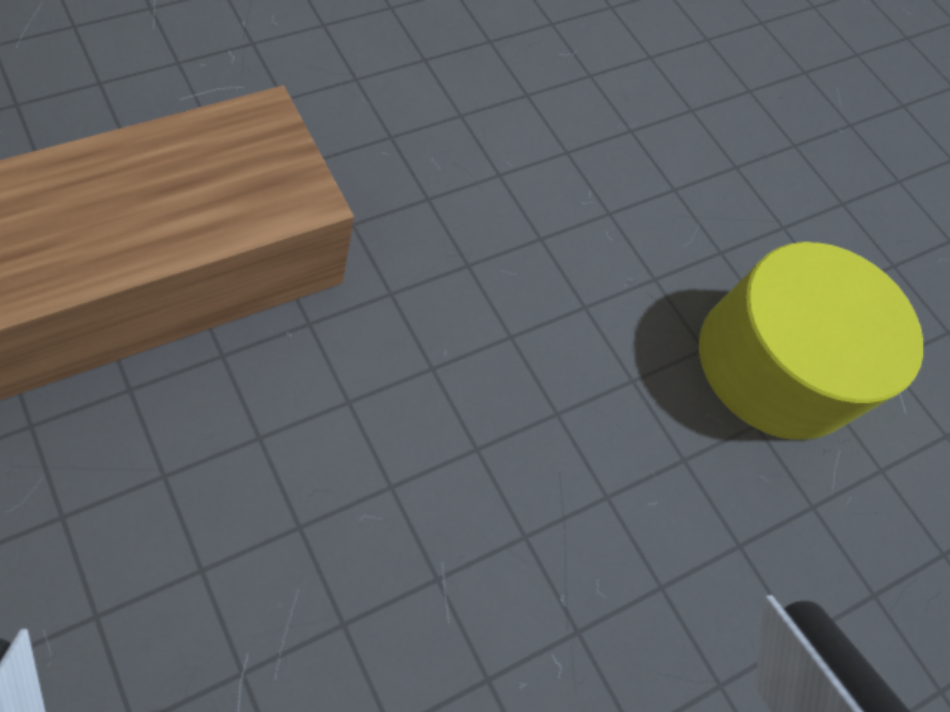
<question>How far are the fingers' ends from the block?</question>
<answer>4.0 inches from the fingertips.</answer>
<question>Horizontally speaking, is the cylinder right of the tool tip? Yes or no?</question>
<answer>Yes.</answer>
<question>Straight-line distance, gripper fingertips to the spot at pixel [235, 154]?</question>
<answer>Close to 4.4 inches.</answer>
